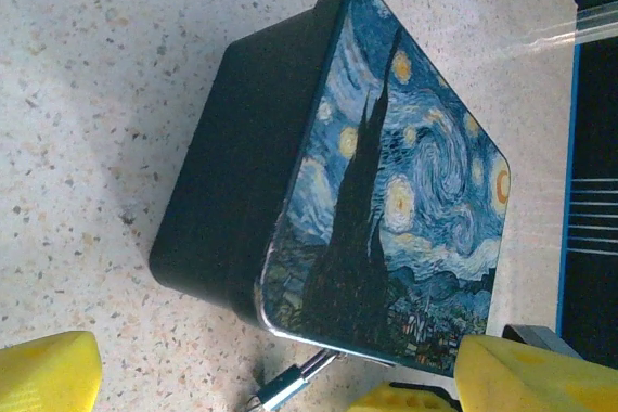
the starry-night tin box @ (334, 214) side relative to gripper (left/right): right
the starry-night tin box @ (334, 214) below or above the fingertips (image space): above
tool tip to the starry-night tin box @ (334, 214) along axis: 2 in
